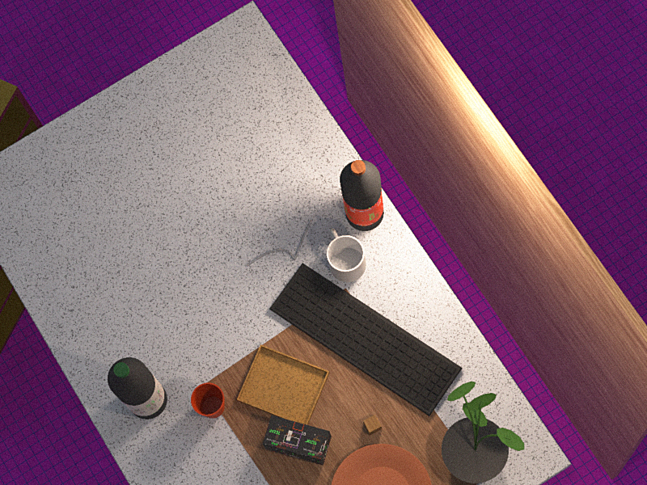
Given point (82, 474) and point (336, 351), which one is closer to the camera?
point (336, 351)

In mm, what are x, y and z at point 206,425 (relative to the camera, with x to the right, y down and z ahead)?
(-259, 406, 3471)

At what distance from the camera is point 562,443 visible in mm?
4336

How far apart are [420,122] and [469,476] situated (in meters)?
1.030

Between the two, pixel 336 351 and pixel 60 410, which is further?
pixel 60 410

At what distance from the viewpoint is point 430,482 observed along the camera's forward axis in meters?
3.374

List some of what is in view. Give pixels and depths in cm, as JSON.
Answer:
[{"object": "cup", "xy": [208, 400], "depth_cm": 348.3}]

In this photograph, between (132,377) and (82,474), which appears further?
(82,474)

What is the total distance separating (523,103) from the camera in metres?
4.644

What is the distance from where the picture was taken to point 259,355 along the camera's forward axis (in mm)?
3506

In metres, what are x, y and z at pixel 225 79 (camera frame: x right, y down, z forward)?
(-0.233, -0.387, 3.717)

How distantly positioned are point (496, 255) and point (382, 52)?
23.54 inches

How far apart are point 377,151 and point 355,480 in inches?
57.46

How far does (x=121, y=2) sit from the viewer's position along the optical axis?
483.7 cm

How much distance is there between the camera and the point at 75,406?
446.5 centimetres

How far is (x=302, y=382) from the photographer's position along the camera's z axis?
348.1 centimetres

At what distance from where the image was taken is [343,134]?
365.4 cm

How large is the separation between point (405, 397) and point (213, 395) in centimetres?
42.8
